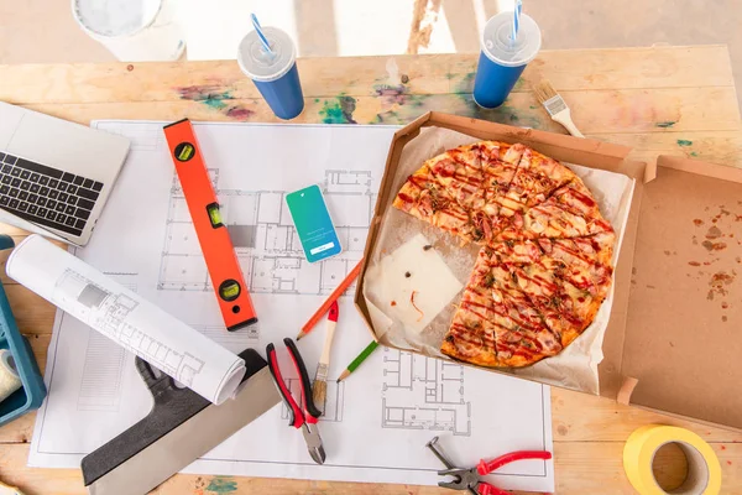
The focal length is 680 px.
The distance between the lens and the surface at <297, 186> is 47.2 in.
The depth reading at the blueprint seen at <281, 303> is 45.5 in.
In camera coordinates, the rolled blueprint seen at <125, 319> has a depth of 41.2 in.
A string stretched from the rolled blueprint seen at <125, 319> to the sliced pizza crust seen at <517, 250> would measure 25.2 in.
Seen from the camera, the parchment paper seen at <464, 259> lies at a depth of 46.2 in.
